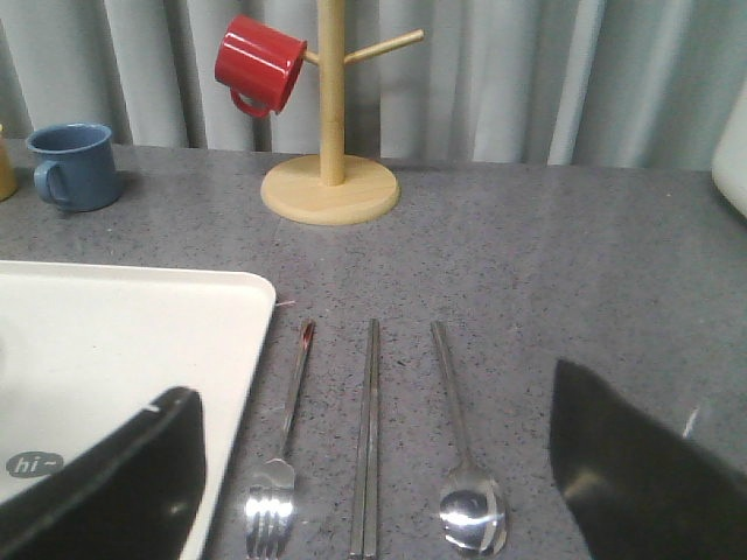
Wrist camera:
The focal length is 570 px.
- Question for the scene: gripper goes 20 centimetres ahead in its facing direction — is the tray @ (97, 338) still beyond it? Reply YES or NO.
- YES
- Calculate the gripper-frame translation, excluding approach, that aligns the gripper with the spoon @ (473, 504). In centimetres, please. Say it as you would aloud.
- Five centimetres right; sixteen centimetres down
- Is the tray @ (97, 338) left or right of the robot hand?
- Left
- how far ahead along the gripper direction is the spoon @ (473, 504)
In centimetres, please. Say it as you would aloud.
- Fifteen centimetres
